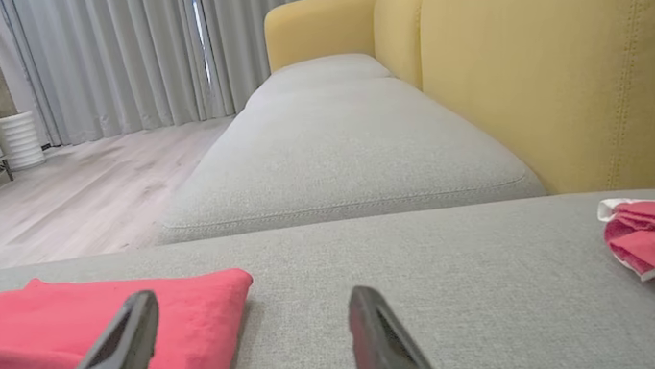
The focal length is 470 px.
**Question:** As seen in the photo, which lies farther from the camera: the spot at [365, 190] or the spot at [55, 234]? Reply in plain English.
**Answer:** The spot at [55, 234], by depth.

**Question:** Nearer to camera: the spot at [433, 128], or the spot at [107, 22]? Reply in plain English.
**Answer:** The spot at [433, 128], by the look of it.

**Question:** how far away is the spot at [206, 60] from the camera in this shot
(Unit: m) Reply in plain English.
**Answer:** Roughly 3.68 m from the viewpoint.

